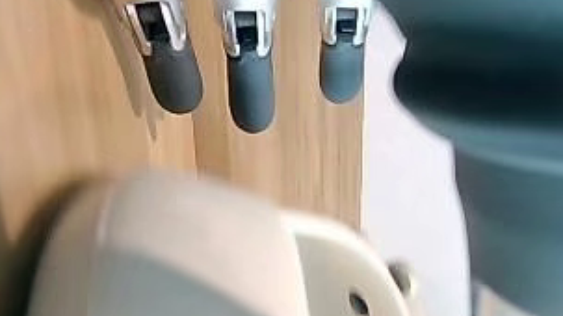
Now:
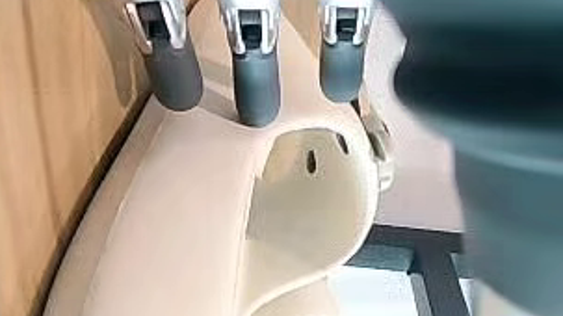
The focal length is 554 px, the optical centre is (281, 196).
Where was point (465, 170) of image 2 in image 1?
on the gripper
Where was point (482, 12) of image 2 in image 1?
on the gripper
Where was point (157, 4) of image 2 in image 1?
on the gripper
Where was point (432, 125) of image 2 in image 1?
on the gripper
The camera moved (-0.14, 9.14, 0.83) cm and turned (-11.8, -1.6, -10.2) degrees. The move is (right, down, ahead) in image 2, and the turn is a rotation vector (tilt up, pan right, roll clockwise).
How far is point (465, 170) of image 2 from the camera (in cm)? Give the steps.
Match in image 1: it moves with the camera, so can't triangulate
Estimated depth ≈ 6.5 cm
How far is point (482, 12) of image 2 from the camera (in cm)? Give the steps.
Match in image 1: it moves with the camera, so can't triangulate
Estimated depth ≈ 5.1 cm
